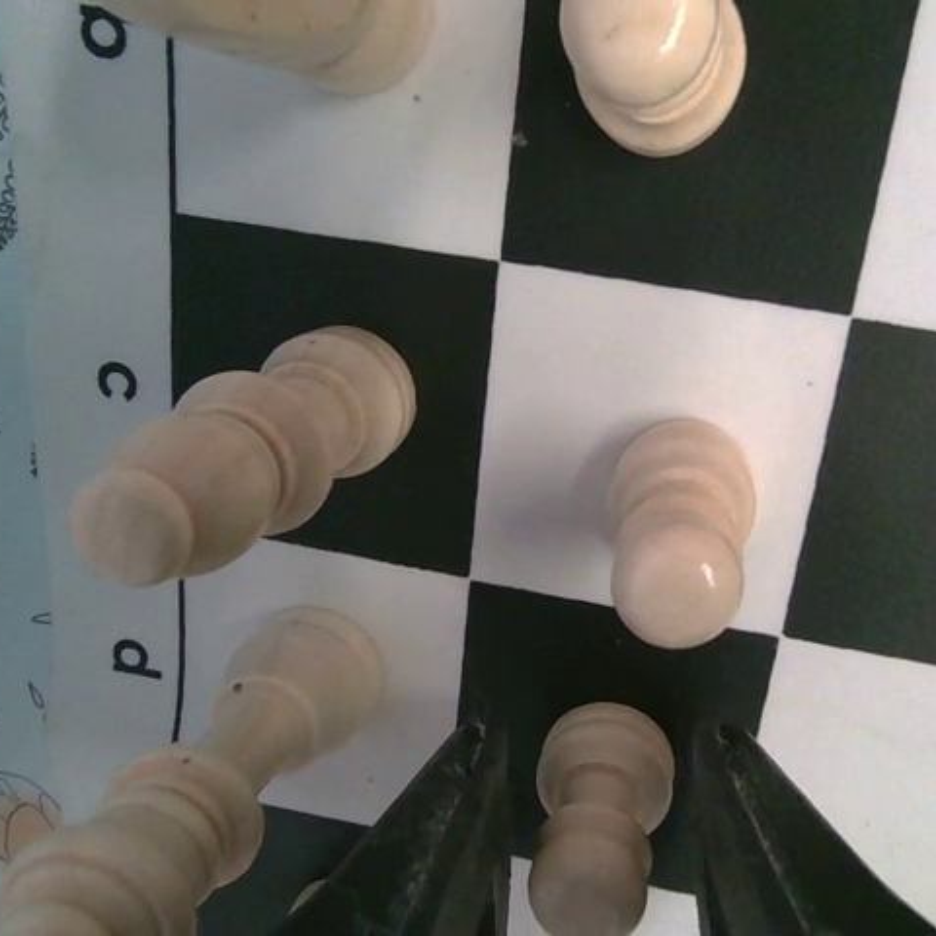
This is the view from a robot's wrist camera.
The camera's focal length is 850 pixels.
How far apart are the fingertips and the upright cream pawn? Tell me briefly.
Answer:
About 1 centimeter from the upright cream pawn.
